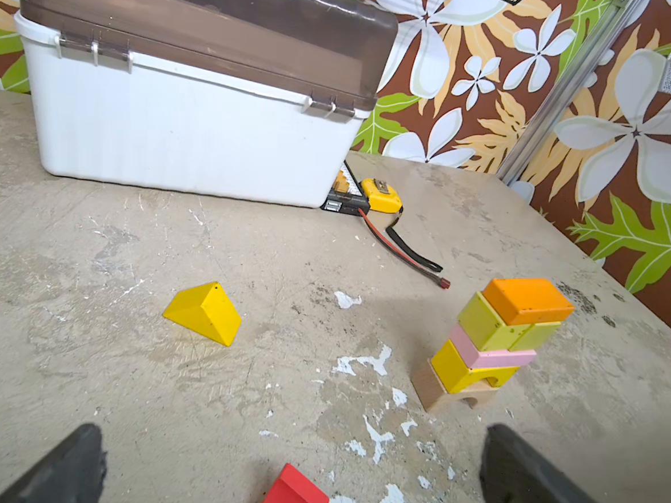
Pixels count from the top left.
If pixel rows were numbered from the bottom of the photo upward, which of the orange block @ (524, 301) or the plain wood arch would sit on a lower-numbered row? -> the plain wood arch
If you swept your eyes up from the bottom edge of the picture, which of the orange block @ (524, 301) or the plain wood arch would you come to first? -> the plain wood arch
